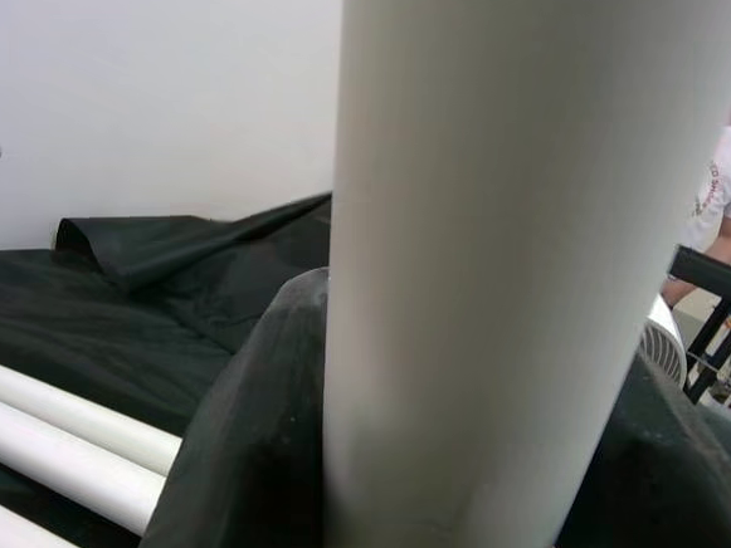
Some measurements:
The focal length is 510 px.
the leg @ (510, 238) depth estimate: 5.0 cm.
distance camera to the point at (425, 534): 5.9 cm.
the point at (525, 81) camera depth: 4.4 cm.
farther target (the point at (254, 338), the point at (588, 96)): The point at (254, 338).
line length the leg @ (510, 238) to the point at (254, 338): 3.8 cm.
direct distance the point at (525, 81)–the point at (588, 96): 0.6 cm.
